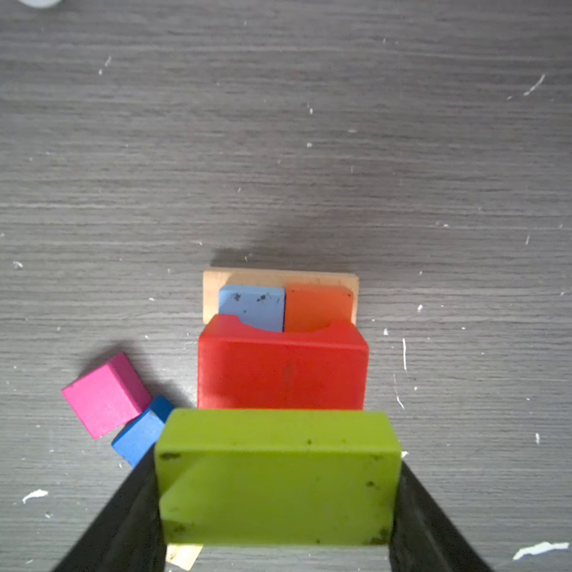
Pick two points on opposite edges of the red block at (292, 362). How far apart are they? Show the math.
Physical size ≈ 5.9 cm
Endpoints: (199, 361), (367, 363)
Size in pixels = √((367 − 199)² + (363 − 361)²) = 168 px
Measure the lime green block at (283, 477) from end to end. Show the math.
Physical size ≈ 5.7 cm
Endpoints: (157, 476), (398, 479)
Size in pixels = √((398 − 157)² + (479 − 476)²) = 241 px
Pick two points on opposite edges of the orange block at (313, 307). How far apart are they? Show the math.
Physical size ≈ 3.0 cm
Endpoints: (284, 307), (353, 307)
Size in pixels = 353 − 284 = 69 px
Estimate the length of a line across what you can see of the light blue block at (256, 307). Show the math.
Physical size ≈ 2.8 cm
Endpoints: (219, 305), (284, 310)
Size in pixels = √((284 − 219)² + (310 − 305)²) = 65 px
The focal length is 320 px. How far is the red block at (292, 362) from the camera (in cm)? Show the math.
Distance from the camera = focal length × physical size ÷ size in pixels = 320 × 5.9 ÷ 168 = 11.2 cm
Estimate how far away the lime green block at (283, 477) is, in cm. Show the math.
Distance from the camera = focal length × physical size ÷ size in pixels = 320 × 5.7 ÷ 241 = 7.6 cm
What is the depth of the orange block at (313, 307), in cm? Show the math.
Distance from the camera = focal length × physical size ÷ size in pixels = 320 × 3.0 ÷ 69 = 13.9 cm
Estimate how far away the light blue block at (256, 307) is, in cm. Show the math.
Distance from the camera = focal length × physical size ÷ size in pixels = 320 × 2.8 ÷ 65 = 13.8 cm
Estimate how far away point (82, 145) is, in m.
0.152
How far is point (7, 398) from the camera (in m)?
0.175
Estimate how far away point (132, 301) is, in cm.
16.6
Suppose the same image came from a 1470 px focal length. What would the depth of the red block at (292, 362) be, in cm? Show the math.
Distance from the camera = focal length × physical size ÷ size in pixels = 1470 × 5.9 ÷ 168 = 51.6 cm
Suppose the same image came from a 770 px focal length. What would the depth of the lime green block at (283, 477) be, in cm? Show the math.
Distance from the camera = focal length × physical size ÷ size in pixels = 770 × 5.7 ÷ 241 = 18.2 cm
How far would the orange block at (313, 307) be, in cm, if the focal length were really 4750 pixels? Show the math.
Distance from the camera = focal length × physical size ÷ size in pixels = 4750 × 3.0 ÷ 69 = 206.5 cm
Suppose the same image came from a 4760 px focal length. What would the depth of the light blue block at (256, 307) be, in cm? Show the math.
Distance from the camera = focal length × physical size ÷ size in pixels = 4760 × 2.8 ÷ 65 = 205.0 cm
